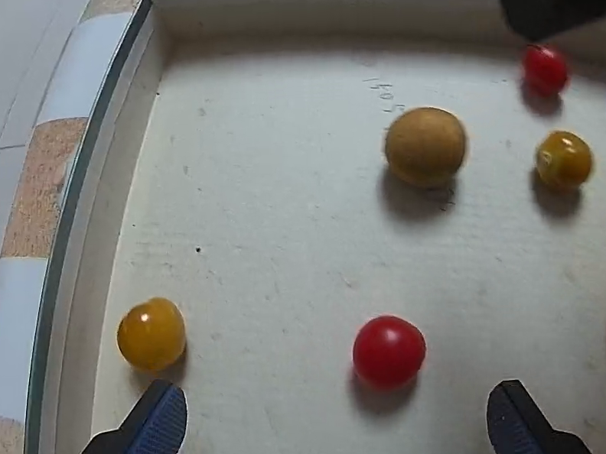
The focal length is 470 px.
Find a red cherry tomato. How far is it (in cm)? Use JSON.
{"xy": [389, 350], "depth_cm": 12.8}
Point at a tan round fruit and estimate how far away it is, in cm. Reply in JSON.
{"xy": [427, 143], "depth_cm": 13.9}
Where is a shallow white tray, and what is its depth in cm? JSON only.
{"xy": [231, 188], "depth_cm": 16.6}
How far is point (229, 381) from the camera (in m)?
0.146
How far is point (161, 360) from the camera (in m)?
0.135
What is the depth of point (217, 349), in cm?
14.9
